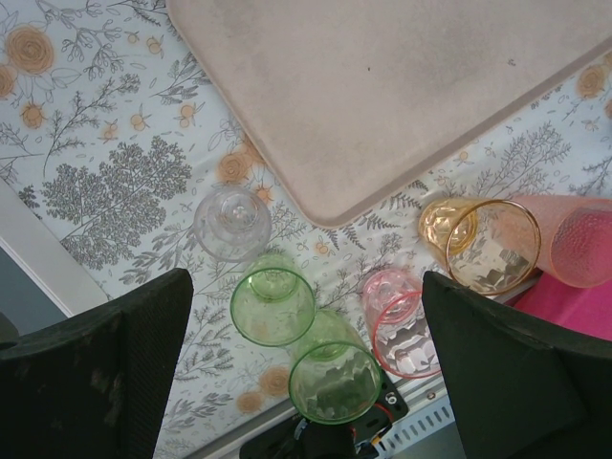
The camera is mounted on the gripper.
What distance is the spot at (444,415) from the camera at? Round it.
45 centimeters
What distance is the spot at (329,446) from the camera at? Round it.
39 centimeters
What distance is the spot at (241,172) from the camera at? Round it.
37 centimeters
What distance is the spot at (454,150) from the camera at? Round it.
38 centimeters
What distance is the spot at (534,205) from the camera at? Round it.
35 centimeters
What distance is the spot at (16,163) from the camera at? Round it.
35 centimeters
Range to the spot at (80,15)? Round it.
33 centimeters
